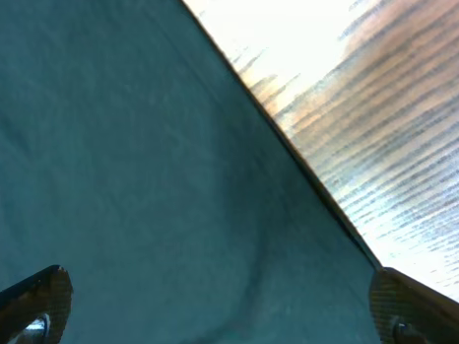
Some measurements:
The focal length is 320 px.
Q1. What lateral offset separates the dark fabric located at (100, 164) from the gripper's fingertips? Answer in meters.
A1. left by 0.080

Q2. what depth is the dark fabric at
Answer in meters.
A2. 0.213

